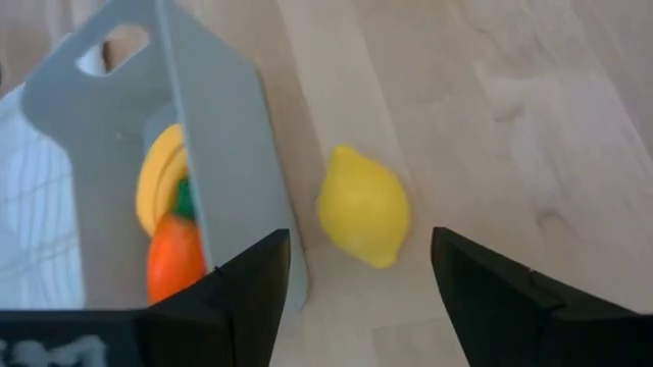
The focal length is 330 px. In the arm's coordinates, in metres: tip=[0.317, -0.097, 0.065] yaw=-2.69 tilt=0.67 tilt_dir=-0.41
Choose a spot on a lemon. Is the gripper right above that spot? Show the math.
Lemon: pixel (363, 207)
Going straight down, the gripper lands at: (395, 238)
Offset right in the image ~ -0.012 m
Offset up in the image ~ 0.014 m
Image right, in the arm's axes = (cos(yaw), sin(yaw)) = (cos(-2.69), sin(-2.69)) = (-0.900, -0.436)
Image up, in the arm's axes = (-sin(yaw), cos(yaw)) = (0.436, -0.900)
Move = offset right * image right + offset up * image up = -0.012 * (-0.900, -0.436) + 0.014 * (0.436, -0.900) = (0.017, -0.007) m
Target = tip + move = (0.317, -0.097) + (0.017, -0.007) = (0.334, -0.104) m
Distance to move = sqrt(0.017**2 + (-0.007)**2) = 0.018 m
Lined up (within 0.02 m)? 0.018 < 0.02, so yes
